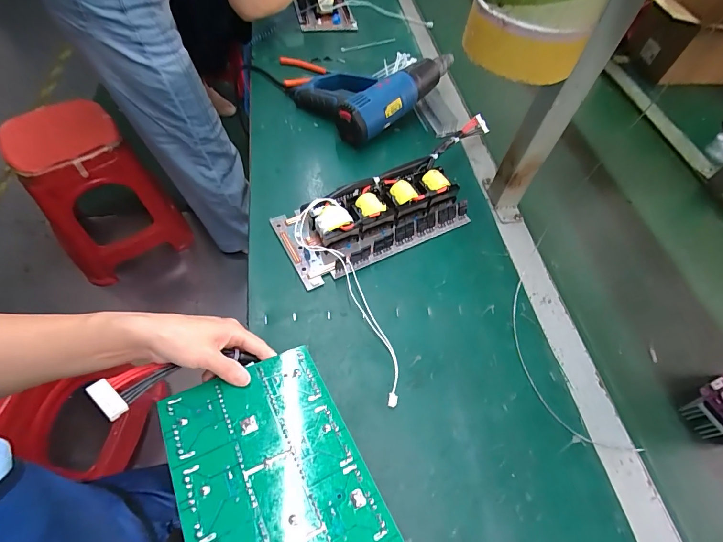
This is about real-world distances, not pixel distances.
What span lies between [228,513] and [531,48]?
19.35 inches

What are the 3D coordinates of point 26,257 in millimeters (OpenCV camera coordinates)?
(-1227, -50, 1366)

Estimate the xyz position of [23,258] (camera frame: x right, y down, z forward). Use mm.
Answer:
(-1241, -47, 1370)

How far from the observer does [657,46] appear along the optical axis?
35.79 inches

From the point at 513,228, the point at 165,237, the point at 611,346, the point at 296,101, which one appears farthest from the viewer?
the point at 165,237

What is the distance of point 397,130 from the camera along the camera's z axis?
72.6 centimetres

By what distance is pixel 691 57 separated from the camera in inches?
33.77

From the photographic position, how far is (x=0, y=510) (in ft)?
0.530

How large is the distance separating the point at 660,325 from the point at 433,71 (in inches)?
22.29

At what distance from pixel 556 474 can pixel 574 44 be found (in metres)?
0.455

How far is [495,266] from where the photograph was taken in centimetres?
56.7

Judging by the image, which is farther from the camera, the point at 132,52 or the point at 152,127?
the point at 152,127

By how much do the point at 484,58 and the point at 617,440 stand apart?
0.463 meters

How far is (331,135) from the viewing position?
0.694m

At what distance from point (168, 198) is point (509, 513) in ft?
4.392

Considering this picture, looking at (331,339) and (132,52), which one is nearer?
(331,339)

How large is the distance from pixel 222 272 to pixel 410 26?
1.030m

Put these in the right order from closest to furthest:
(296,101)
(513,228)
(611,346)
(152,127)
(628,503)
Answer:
(628,503) < (611,346) < (513,228) < (296,101) < (152,127)

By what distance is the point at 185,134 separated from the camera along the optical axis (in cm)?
93.4

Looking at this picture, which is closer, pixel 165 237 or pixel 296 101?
pixel 296 101

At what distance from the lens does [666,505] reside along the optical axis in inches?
16.22

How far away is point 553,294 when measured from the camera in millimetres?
544

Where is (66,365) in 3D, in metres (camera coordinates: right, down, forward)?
(-0.248, 0.079, 0.314)
